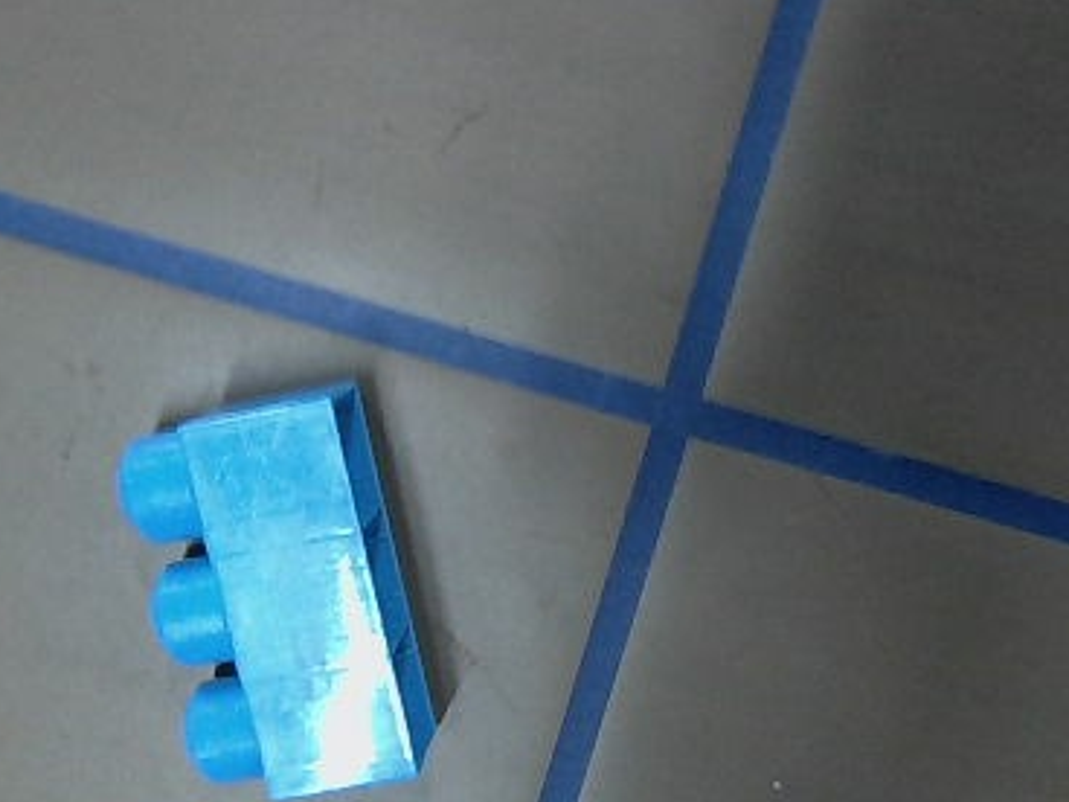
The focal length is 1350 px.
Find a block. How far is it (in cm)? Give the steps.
Position in the image: (289, 594)
Edges: (232, 410), (322, 792)
Apparent size = √((322 − 232)² + (792 − 410)²) = 392 px
Real size ≈ 9.5 cm
Distance from the camera = focal length × real size / apparent size = 1350 × 9.5 / 392 = 32.7 cm
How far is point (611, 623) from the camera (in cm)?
34.9
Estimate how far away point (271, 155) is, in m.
0.327
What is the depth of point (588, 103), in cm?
32.4
